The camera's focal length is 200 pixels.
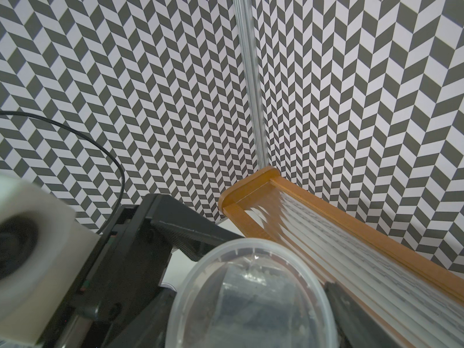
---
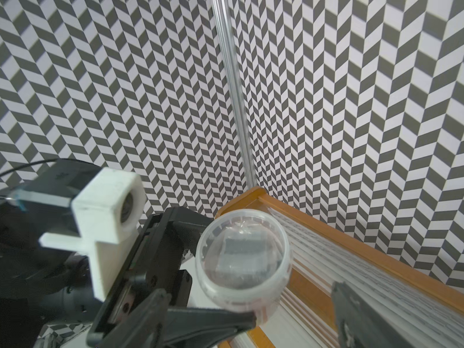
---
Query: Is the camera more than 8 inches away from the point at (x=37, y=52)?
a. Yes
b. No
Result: a
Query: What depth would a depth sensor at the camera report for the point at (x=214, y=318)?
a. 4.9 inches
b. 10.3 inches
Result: a
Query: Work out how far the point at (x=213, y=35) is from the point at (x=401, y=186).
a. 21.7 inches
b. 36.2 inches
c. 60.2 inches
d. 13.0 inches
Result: a
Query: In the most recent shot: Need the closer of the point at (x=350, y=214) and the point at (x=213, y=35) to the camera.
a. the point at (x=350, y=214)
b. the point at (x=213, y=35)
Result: a
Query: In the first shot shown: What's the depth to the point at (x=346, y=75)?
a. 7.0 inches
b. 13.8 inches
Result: b
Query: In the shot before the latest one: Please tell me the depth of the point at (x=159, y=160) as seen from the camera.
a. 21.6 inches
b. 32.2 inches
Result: a
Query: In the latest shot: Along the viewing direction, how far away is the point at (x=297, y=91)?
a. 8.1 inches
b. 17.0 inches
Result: b
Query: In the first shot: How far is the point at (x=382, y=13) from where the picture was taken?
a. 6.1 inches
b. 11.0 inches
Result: b
